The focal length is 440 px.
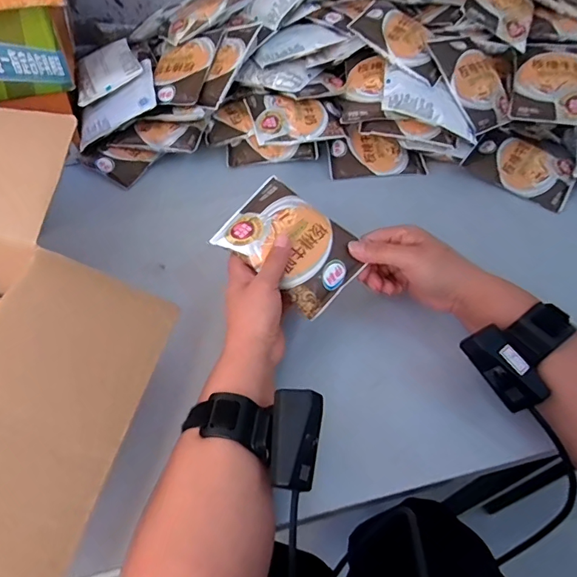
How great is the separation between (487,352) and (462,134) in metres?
0.322

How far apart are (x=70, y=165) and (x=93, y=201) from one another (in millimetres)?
84

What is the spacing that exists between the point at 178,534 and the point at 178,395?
0.478 feet

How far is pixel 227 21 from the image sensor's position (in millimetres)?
673

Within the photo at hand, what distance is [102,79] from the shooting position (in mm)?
581

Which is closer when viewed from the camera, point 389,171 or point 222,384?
point 222,384

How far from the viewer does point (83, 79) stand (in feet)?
1.909

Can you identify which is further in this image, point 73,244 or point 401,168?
point 401,168

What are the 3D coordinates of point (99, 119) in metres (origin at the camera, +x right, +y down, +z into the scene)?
(-0.260, -0.231, 0.584)

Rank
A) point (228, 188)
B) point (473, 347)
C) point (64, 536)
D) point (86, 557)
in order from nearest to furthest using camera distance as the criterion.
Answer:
1. point (64, 536)
2. point (86, 557)
3. point (473, 347)
4. point (228, 188)

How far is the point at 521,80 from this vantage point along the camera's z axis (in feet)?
2.062

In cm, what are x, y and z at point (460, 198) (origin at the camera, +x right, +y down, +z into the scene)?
(22.7, -12.1, 64.1)

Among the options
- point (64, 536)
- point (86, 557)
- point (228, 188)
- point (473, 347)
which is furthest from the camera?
point (228, 188)

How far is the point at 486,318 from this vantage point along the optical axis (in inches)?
16.80

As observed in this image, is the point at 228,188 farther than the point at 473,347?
Yes

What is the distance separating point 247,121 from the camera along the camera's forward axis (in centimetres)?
62.9

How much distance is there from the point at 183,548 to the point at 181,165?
0.497 meters

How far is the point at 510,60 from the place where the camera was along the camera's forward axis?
2.173 feet

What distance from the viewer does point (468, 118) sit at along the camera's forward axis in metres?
0.589

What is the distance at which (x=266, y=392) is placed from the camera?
1.190 feet

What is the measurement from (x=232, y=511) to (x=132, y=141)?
19.87 inches

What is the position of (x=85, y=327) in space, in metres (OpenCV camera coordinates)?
(-0.165, 0.032, 0.342)

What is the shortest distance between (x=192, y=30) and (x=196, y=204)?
0.233m
